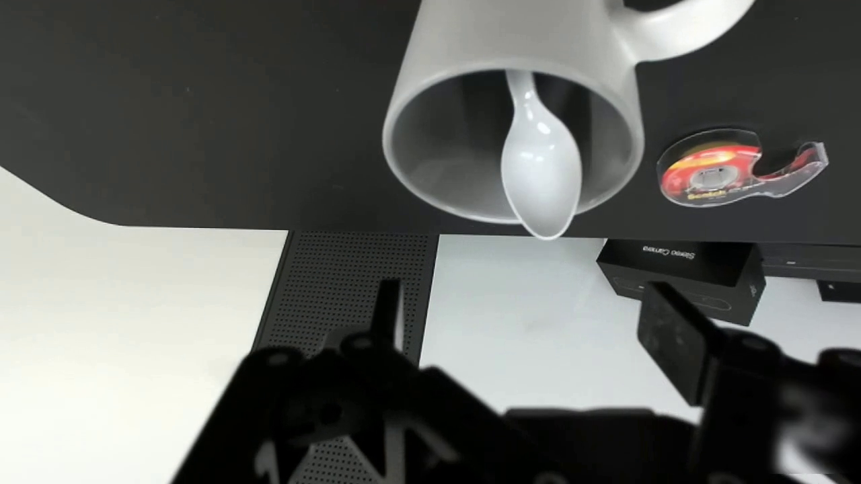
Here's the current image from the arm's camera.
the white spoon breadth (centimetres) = 3.0
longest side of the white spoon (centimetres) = 4.9
